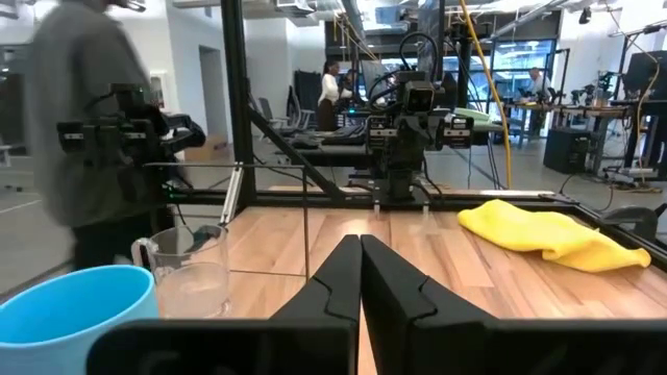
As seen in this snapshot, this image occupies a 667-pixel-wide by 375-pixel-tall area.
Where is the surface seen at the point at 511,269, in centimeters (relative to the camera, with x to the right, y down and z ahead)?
(27.0, 11.9, 50.4)

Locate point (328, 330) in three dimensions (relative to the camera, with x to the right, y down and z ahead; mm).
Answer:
(0, 15, 35)

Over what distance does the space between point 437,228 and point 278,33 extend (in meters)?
5.017

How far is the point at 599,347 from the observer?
36mm

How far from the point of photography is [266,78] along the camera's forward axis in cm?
507.3

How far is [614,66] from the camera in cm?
448.2

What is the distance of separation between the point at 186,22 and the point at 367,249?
5851 mm

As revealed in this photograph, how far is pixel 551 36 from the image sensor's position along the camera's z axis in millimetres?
4959

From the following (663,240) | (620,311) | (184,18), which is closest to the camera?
(620,311)

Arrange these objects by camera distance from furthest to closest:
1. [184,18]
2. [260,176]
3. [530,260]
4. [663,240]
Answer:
[184,18]
[260,176]
[663,240]
[530,260]

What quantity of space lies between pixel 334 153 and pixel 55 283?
1007 millimetres

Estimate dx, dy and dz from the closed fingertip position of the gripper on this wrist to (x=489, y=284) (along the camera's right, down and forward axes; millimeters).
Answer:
(207, 112, 354)

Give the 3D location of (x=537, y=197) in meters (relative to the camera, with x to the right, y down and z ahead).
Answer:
(0.488, 0.017, 0.796)

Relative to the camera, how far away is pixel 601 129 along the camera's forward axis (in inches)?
159.39

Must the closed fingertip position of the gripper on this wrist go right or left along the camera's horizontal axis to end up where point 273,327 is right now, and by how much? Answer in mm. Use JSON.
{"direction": "left", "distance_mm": 17}

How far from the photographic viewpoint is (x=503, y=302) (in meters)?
0.424

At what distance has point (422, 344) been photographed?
5.5cm

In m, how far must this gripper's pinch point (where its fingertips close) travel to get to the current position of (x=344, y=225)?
0.567

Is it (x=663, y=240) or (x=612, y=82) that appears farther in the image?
(x=612, y=82)

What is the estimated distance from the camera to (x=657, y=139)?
3755 millimetres

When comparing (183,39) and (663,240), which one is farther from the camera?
(183,39)

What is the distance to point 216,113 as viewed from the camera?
5516mm

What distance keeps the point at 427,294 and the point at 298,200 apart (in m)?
0.751

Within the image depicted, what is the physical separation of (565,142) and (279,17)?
166.56 inches

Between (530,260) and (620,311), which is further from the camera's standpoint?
(530,260)

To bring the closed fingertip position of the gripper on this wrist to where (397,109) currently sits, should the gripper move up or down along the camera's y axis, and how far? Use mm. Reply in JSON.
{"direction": "up", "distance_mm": 167}

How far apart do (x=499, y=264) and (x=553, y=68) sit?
5.748m
